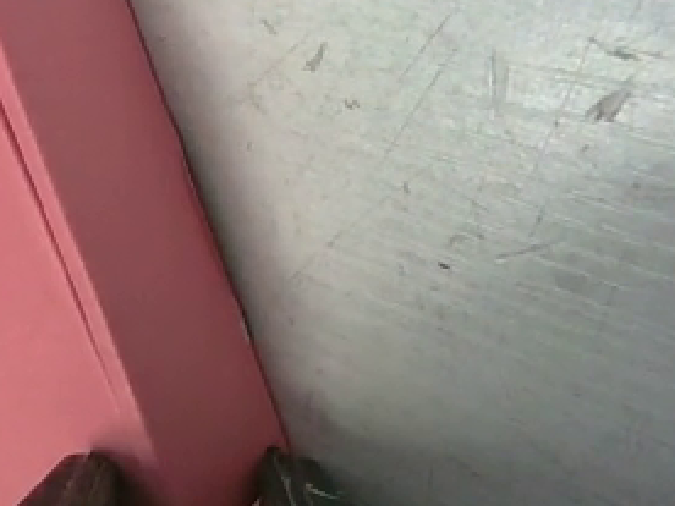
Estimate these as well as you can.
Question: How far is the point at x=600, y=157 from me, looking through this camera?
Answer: Roughly 9.8 cm.

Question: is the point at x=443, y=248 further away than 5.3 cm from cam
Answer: yes

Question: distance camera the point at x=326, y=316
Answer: 13.2 cm.

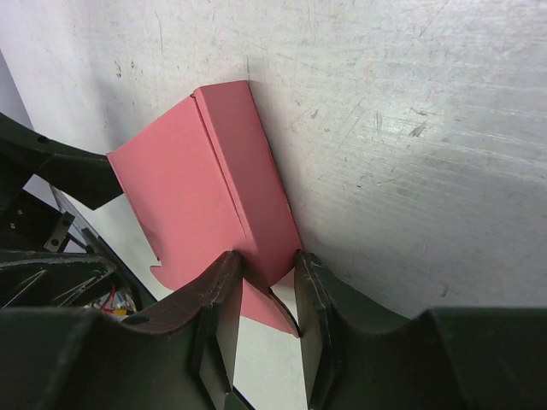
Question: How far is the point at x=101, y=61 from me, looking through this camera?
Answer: Roughly 24.0 cm.

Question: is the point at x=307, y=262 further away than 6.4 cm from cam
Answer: yes

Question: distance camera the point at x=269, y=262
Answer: 13.6 cm.

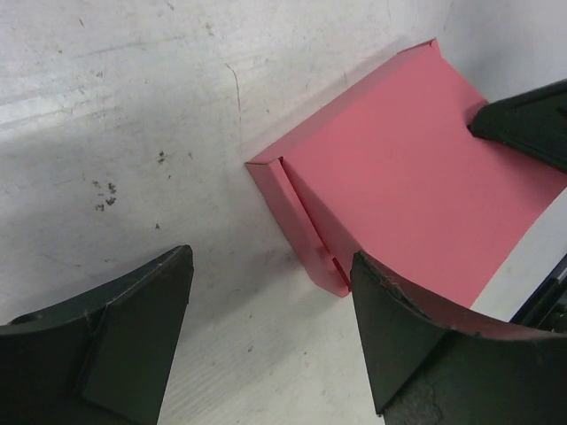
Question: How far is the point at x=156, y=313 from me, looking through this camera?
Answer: Roughly 10.9 cm.

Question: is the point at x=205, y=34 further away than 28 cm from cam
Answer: no

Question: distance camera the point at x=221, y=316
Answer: 16.6 cm.

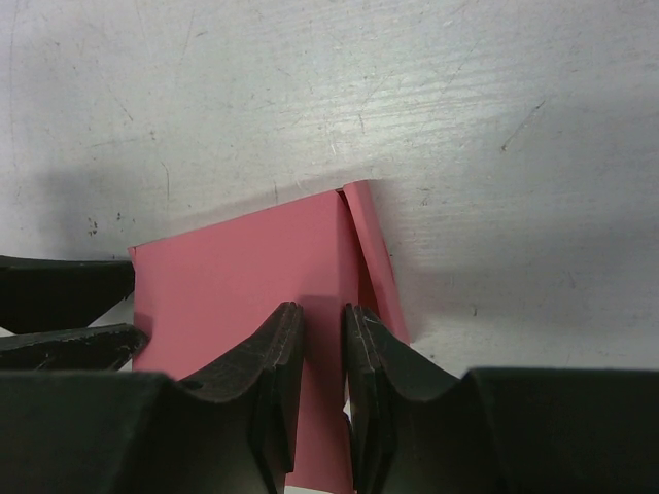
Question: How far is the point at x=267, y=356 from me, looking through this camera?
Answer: Roughly 9.1 cm.

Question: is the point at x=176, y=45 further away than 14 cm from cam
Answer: yes

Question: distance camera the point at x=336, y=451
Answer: 12.6 cm.

